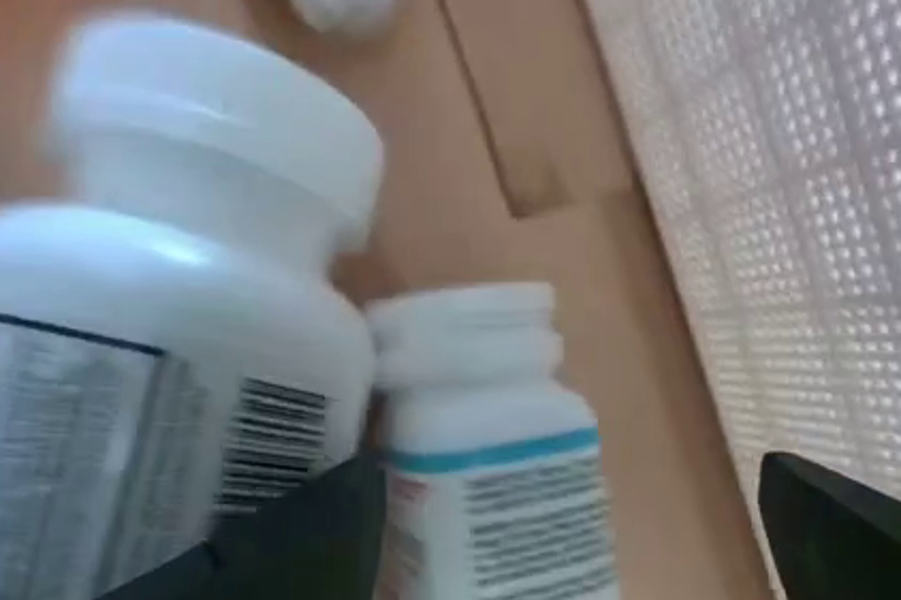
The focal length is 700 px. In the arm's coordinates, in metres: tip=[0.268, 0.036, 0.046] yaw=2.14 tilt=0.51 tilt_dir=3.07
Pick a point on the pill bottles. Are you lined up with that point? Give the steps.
Pill bottles: at (485, 494)
Going straight down, the gripper lands at: (565, 487)
Offset right in the image ≈ -0.014 m
Offset up in the image ≈ 0.000 m
Image right, in the arm's axes = (cos(yaw), sin(yaw)) = (cos(2.14), sin(2.14)) = (-0.539, 0.842)
Image up, in the arm's axes = (-sin(yaw), cos(yaw)) = (-0.842, -0.539)
Move = offset right × image right + offset up × image up = -0.014 × (-0.539, 0.842) + 0.000 × (-0.842, -0.539) = (0.008, -0.012) m
New position = tip + move = (0.268, 0.036) + (0.008, -0.012) = (0.276, 0.024) m
Distance to move = √(0.008² + (-0.012)²) = 0.014 m
Lined up (within 0.02 m)? 0.014 < 0.02, so yes
